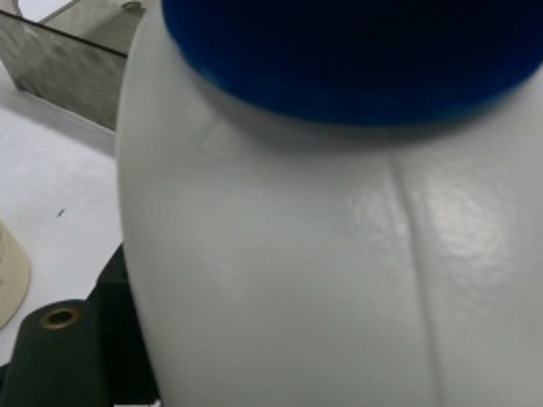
whether the spot at (33, 379) is farther from the viewer than the spot at (5, 76)
Return JSON.
=> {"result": false}
whether the spot at (90, 7) is farther from the viewer than the spot at (47, 279)
Return JSON.
=> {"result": true}
Tell me how far into the scene the spot at (88, 31) sits, measured from the camera. Use mm. Return JSON.
=> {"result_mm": 395}
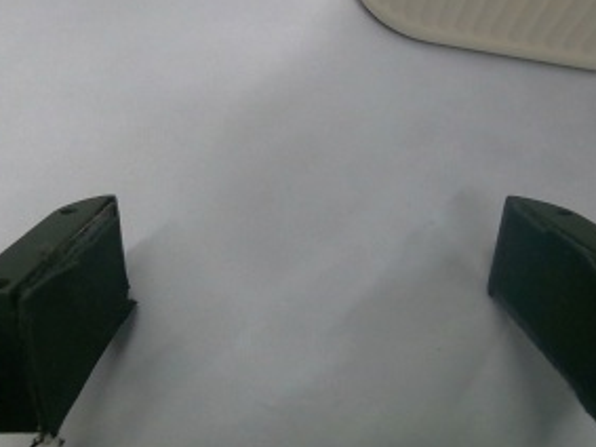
whether the spot at (352, 102) is farther from the viewer than the spot at (561, 359)
Return JSON.
=> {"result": true}
whether the spot at (445, 41) is farther from the viewer than the spot at (308, 251)
Return JSON.
=> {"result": true}
Tell me how far into the scene the spot at (458, 363) sits, measured from the camera. Use mm. Return JSON.
=> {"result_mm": 100}
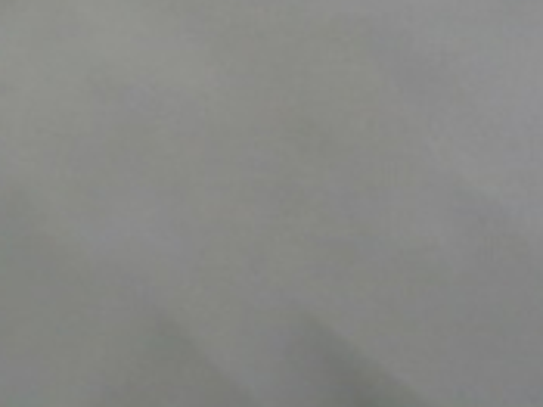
whether the spot at (175, 302) is farther from the viewer than the spot at (252, 60)
Return JSON.
=> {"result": false}
Tell me how far into the scene the spot at (445, 66) sits, measured from the camera. Use mm. Return JSON.
=> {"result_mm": 175}
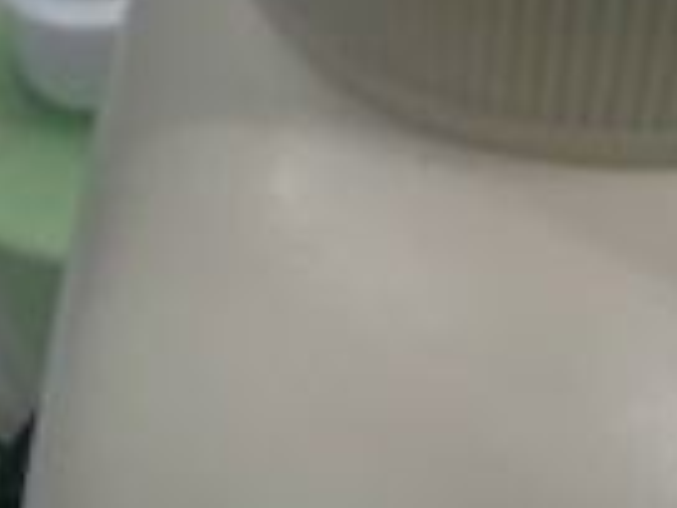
whether the spot at (22, 62) is farther from the viewer than the spot at (500, 341)
Return JSON.
=> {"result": true}
Tell me how far into the scene the spot at (520, 211) sits, measured from the camera. Use mm. Return JSON.
=> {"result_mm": 64}
